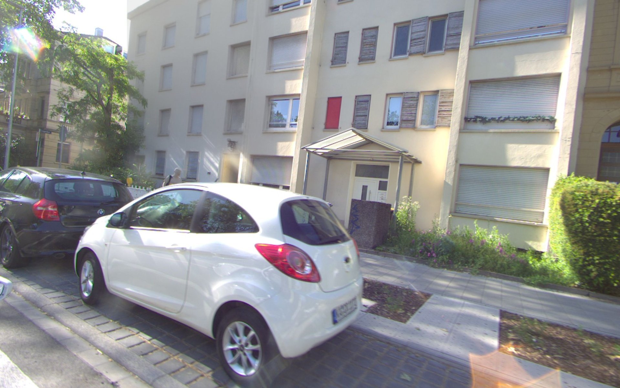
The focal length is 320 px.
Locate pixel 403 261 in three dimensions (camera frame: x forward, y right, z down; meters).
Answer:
(8.30, 2.40, 1.46)

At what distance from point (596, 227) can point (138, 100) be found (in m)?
25.4

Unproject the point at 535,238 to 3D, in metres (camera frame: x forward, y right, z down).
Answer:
(9.88, 6.95, 1.07)

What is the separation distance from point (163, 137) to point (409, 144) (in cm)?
1591

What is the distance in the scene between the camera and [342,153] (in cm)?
1410

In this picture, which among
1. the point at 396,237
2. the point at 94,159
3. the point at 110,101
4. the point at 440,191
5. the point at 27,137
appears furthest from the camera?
the point at 27,137

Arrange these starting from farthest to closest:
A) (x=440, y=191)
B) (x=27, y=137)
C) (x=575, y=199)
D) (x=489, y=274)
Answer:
1. (x=27, y=137)
2. (x=440, y=191)
3. (x=489, y=274)
4. (x=575, y=199)

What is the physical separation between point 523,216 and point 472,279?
186 inches

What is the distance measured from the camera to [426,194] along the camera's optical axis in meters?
12.2

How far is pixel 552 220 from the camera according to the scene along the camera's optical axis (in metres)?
8.45

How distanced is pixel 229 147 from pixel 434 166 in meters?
11.0

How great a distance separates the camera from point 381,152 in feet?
43.3

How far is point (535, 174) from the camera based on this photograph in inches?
396

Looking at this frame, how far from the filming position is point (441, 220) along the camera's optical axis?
11.0 meters

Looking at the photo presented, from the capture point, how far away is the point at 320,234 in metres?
3.28

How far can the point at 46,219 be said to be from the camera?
14.2ft

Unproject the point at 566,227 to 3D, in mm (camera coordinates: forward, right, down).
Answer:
(6797, 5435, 510)

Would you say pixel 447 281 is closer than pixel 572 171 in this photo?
Yes

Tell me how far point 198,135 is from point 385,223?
13.8 metres

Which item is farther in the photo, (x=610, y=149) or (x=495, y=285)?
(x=610, y=149)

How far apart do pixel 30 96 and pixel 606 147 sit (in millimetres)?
44126

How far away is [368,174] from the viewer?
1377 centimetres

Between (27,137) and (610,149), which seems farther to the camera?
(27,137)
